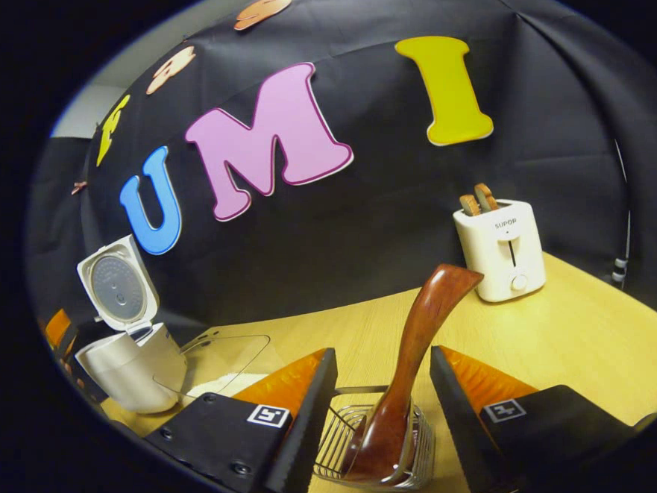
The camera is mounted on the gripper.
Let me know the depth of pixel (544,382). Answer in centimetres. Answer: About 13.0 cm
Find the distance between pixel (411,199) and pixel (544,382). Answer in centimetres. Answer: About 44.1 cm
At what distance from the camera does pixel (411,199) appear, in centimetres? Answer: About 46.8 cm
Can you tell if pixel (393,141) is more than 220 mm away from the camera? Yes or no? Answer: Yes
